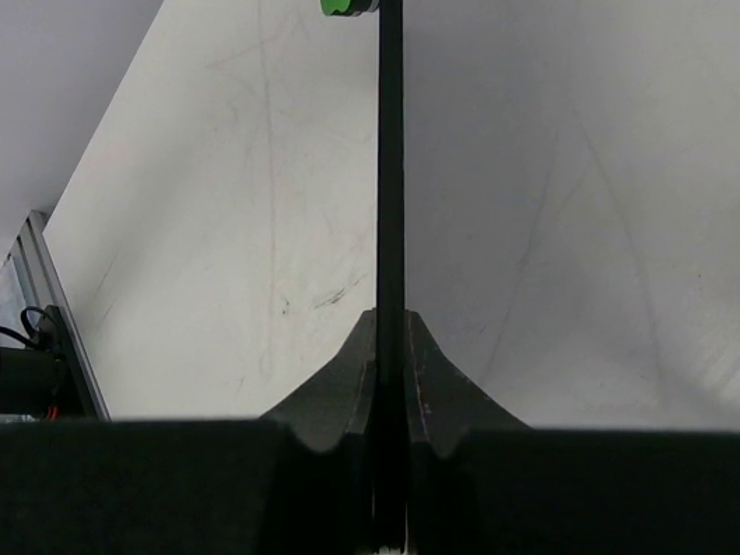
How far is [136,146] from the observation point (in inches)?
23.72

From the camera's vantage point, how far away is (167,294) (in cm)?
48.8

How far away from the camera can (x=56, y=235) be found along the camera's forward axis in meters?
0.693

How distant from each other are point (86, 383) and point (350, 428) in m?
0.544

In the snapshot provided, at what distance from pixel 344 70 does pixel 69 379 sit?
0.398 metres

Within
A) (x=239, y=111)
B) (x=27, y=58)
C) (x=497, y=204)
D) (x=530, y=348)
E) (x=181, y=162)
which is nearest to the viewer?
(x=530, y=348)

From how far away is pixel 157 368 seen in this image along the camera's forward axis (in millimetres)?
472

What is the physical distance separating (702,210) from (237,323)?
0.314 meters

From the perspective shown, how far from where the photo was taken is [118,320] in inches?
21.06

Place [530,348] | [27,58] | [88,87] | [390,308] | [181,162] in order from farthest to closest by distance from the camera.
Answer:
[88,87], [27,58], [181,162], [530,348], [390,308]

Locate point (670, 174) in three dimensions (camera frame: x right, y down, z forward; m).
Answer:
(0.135, -0.046, 0.236)

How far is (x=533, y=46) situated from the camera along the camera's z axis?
0.977ft

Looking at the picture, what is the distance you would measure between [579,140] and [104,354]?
0.473 metres

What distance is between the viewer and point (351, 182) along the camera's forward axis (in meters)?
0.369

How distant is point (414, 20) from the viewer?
0.365 meters

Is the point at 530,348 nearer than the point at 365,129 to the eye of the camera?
Yes

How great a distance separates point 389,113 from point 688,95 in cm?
19.0

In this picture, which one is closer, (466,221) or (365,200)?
(466,221)

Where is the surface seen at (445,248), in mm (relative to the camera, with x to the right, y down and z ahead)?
(43, -17, 307)

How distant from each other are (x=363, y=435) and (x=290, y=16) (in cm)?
47.0

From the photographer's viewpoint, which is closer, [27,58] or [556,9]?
[556,9]

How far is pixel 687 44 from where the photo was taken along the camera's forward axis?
24.3 centimetres

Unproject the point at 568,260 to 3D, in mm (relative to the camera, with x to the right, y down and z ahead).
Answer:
(96, -8, 258)
